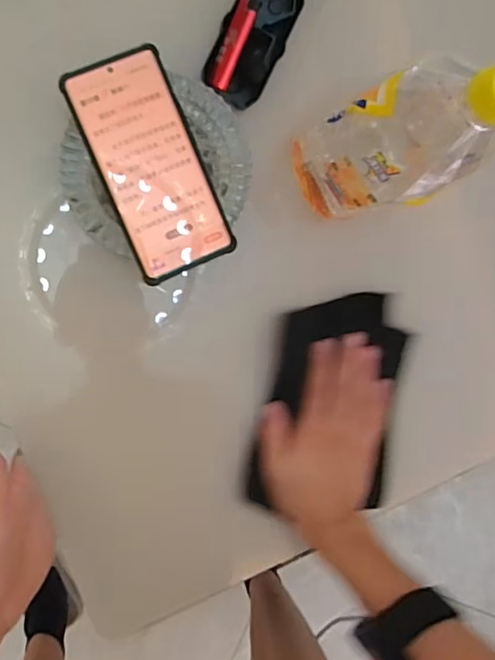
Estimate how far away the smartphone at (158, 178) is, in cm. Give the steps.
Edges: (104, 59), (194, 267)
Physical size across the view ≈ 17.1 cm
Size in the image = √((194 − 104)² + (267 − 59)²) = 227 px
Focal length ≈ 530 px
Depth = focal length × physical size / size in the image = 530 × 17.1 / 227 = 39.9 cm
